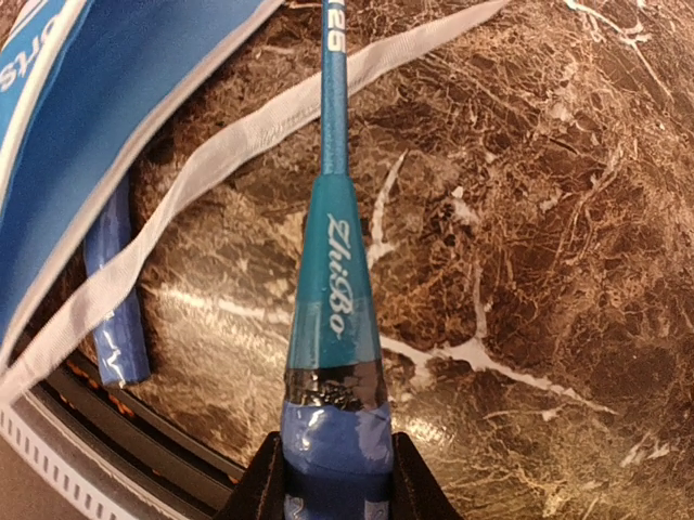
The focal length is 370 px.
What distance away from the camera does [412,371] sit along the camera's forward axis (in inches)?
6.55

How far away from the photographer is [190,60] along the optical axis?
170 mm

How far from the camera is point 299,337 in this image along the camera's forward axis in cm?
7.5

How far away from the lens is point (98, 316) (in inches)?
6.44

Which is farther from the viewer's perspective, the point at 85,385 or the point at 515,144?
the point at 85,385

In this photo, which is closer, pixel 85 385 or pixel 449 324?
pixel 449 324

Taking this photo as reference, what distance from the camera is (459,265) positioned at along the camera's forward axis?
0.165m

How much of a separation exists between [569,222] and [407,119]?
0.096m

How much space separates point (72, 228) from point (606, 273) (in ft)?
0.941

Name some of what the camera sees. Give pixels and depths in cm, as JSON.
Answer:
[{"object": "black rail", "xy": [120, 434], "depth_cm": 18.1}]

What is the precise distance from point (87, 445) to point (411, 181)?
251mm

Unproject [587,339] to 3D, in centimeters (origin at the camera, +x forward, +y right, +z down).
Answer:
(15.8, 12.8, 4.0)

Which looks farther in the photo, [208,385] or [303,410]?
[208,385]

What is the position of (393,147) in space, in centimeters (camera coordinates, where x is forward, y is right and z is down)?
(16.8, 2.6, -5.3)

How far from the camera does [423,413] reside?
16.6cm

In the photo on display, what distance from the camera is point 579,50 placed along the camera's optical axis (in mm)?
158

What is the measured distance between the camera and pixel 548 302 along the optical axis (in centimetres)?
16.1

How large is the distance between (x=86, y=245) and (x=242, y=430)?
12.9 centimetres
